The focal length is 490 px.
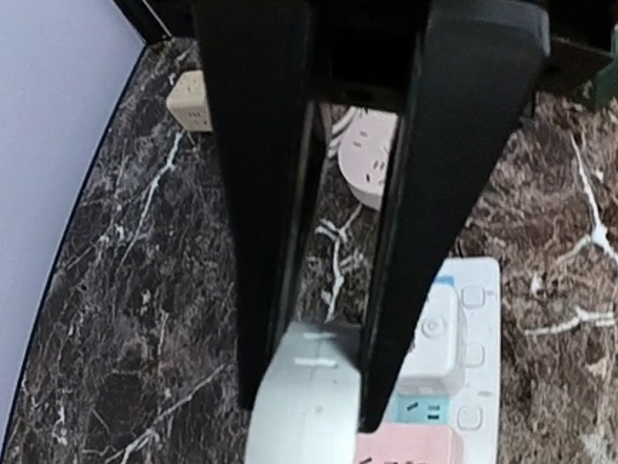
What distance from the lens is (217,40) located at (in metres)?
0.073

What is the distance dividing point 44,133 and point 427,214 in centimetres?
65.8

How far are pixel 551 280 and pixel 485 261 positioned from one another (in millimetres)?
58

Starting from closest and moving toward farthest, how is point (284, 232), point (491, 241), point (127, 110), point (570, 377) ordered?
point (284, 232), point (570, 377), point (491, 241), point (127, 110)

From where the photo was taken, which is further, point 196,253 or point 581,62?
point 196,253

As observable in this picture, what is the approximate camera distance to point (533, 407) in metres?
0.298

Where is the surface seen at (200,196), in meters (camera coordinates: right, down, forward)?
(-0.117, -0.039, 0.519)

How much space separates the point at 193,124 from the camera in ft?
1.836

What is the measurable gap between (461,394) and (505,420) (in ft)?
0.147

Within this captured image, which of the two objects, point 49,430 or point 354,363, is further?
point 49,430

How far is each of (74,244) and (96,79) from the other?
0.288 meters

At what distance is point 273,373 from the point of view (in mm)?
86

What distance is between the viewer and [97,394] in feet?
1.441

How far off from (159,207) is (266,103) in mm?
491

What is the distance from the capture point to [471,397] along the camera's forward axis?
0.291m

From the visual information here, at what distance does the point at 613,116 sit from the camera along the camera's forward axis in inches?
14.92

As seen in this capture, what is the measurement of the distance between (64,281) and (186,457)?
28.5 centimetres

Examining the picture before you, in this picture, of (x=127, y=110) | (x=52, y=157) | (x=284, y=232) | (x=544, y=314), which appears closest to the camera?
(x=284, y=232)

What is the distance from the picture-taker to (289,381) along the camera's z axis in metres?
0.084

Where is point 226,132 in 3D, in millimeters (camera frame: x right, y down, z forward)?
(-13, -16, 77)

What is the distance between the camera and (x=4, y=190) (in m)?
0.533

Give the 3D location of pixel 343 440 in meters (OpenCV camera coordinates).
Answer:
(0.006, 0.034, 0.076)

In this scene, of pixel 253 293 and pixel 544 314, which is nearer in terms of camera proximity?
pixel 253 293
